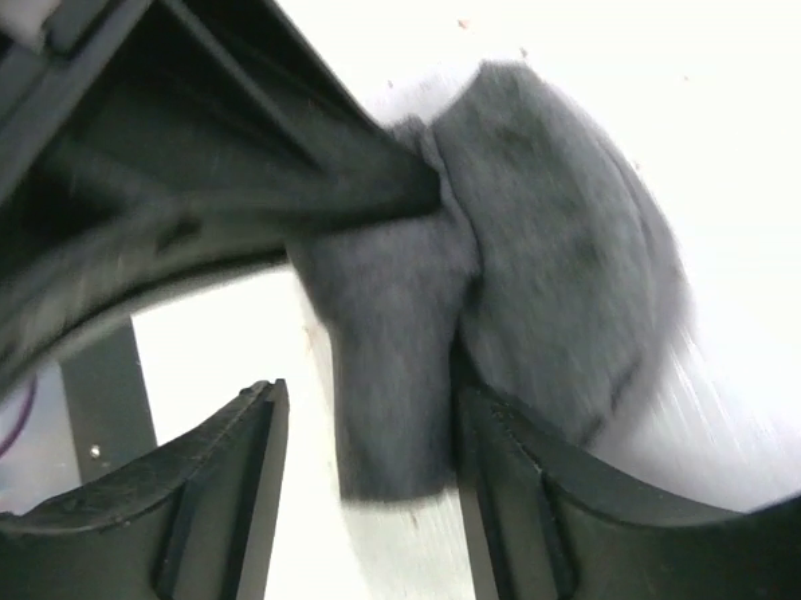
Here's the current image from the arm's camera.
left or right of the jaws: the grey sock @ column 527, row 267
My answer: right.
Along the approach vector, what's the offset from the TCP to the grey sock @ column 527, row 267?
Around 1.1 centimeters forward.
